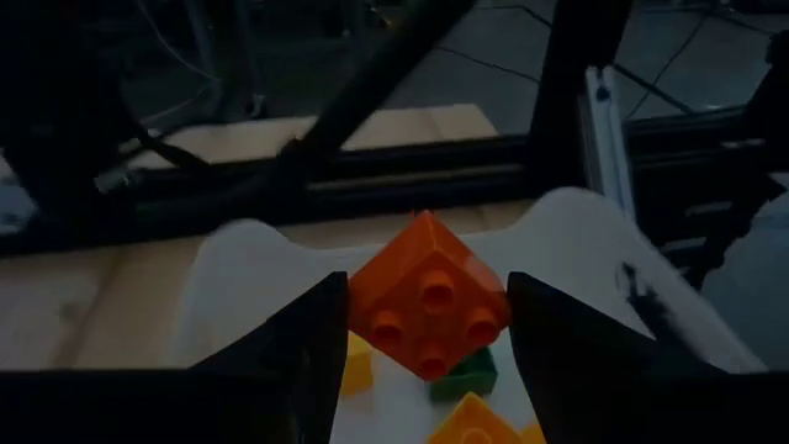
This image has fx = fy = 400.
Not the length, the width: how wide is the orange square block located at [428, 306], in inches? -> 1.4 inches
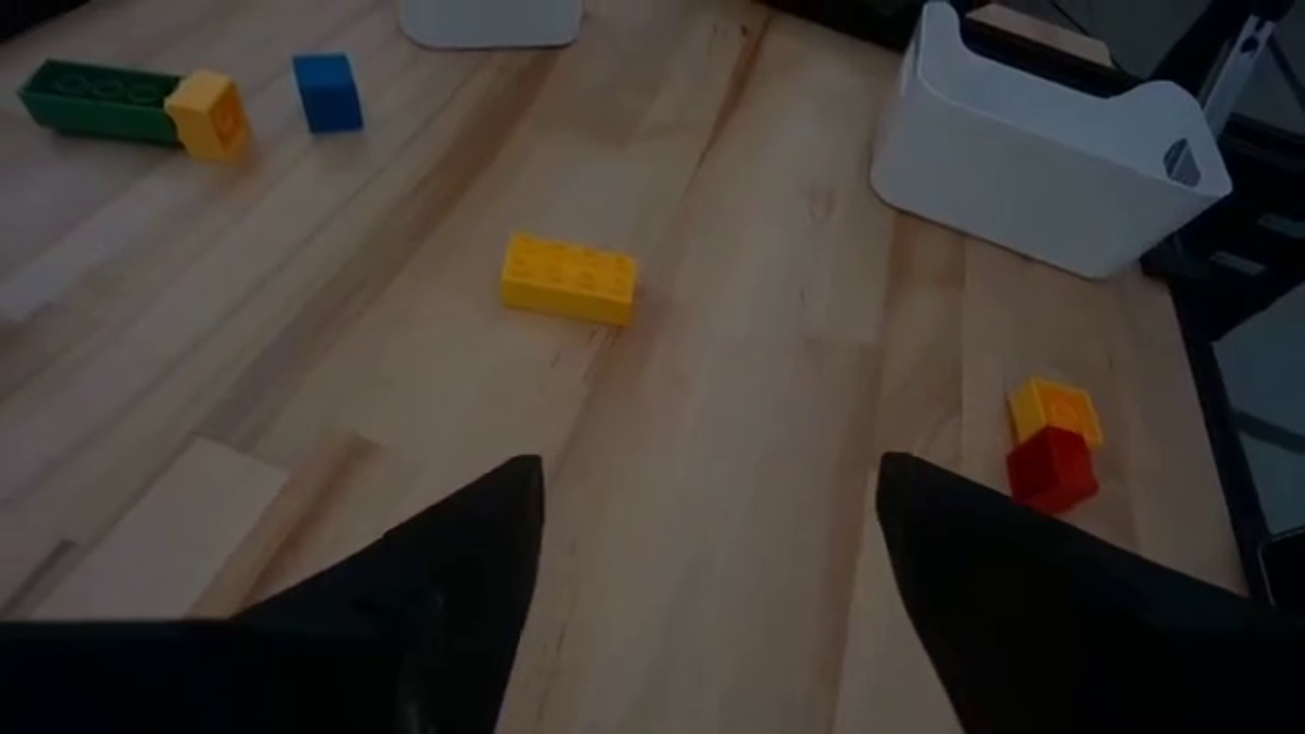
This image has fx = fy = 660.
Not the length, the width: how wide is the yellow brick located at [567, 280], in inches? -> 1.5 inches
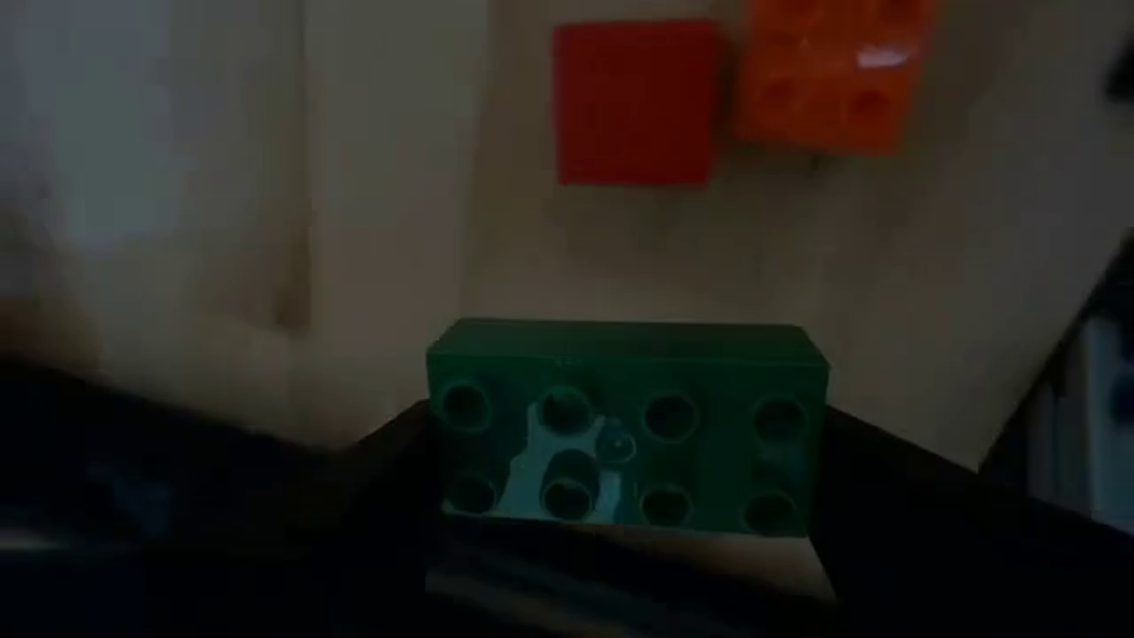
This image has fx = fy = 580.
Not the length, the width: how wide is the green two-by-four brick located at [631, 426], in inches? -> 1.3 inches
